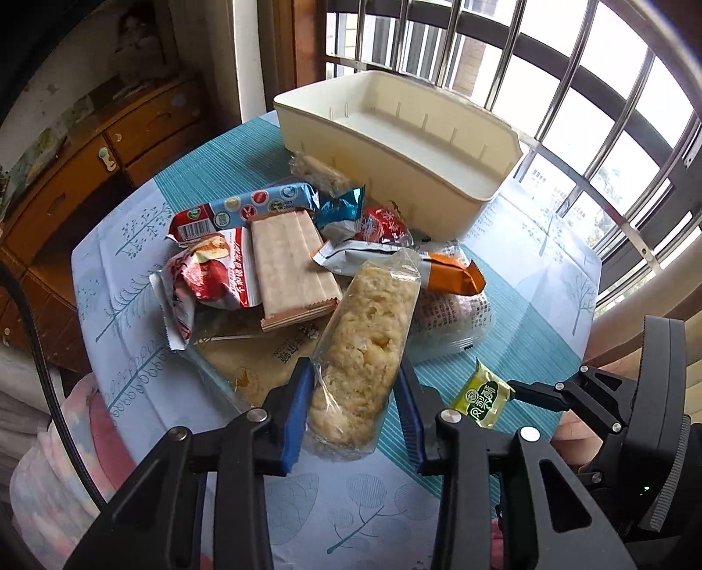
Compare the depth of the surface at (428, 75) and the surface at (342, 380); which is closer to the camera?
The surface at (342, 380)
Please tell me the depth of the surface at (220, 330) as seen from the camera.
Approx. 20.2 cm
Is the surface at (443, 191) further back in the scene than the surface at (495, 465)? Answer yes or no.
Yes
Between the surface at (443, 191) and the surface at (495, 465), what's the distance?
Approx. 22.7 cm
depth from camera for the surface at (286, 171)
Approx. 34.1 cm
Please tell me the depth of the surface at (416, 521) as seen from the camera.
Approx. 16.8 cm
